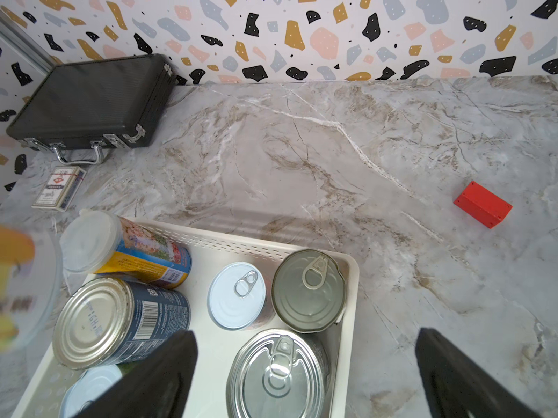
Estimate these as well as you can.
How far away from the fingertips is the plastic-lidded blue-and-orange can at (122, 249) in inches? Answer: 10.4 in.
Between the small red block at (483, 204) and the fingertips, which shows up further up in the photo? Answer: The small red block at (483, 204).
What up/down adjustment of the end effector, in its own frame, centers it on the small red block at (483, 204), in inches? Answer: Down: 2.1 in.
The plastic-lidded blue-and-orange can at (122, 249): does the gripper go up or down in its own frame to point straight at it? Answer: Down.
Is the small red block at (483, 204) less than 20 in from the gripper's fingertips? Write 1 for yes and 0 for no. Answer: 1
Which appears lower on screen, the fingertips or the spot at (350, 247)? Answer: The fingertips.
